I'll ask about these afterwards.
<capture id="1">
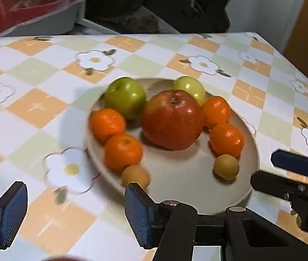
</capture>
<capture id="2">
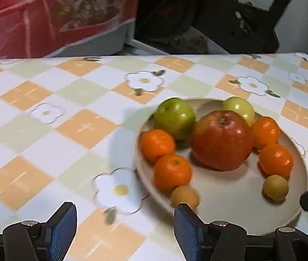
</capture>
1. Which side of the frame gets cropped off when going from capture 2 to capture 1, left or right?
Left.
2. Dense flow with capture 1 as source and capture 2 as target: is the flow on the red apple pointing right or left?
Right.
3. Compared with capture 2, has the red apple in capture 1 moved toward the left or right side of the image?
Left.
